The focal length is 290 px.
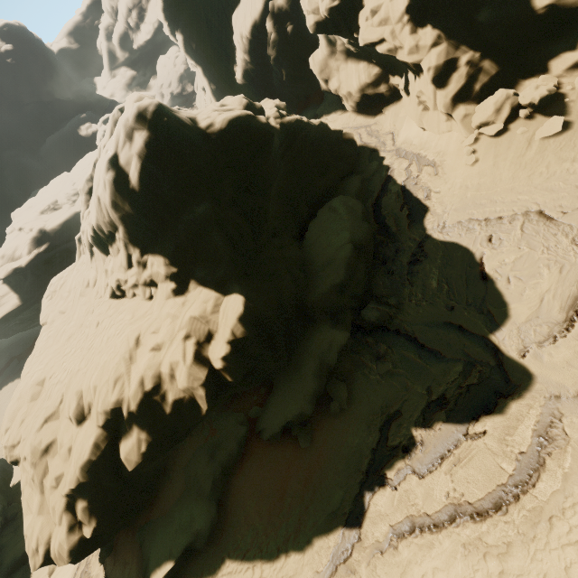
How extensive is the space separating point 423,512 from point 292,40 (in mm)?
33573

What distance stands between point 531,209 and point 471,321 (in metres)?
5.11

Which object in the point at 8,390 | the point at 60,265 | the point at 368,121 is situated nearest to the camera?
the point at 368,121

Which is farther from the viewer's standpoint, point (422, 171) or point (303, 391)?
point (422, 171)

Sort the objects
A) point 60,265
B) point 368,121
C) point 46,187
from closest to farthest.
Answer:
1. point 368,121
2. point 60,265
3. point 46,187

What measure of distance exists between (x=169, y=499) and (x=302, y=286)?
11.0 meters

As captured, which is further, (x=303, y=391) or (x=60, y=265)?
(x=60, y=265)

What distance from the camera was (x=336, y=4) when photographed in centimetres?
1588

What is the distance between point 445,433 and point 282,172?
46.9 feet

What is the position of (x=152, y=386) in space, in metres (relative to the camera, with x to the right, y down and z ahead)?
(-4.95, 3.54, 10.45)

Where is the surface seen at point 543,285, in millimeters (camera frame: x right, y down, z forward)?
(8288, -103, 9422)

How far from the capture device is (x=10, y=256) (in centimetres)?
3959

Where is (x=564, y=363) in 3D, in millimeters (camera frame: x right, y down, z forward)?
(7687, 2083, 8078)

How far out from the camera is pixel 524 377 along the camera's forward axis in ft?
27.7

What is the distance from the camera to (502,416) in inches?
327

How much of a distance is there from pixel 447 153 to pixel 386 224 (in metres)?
4.47

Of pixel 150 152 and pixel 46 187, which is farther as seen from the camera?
pixel 46 187

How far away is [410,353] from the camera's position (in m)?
10.9

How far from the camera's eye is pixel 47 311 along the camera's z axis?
64.8 ft

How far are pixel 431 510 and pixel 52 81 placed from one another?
333ft

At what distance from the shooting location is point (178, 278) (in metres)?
11.7

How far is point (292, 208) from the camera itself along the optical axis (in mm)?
17844

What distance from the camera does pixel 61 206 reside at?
42.8 m
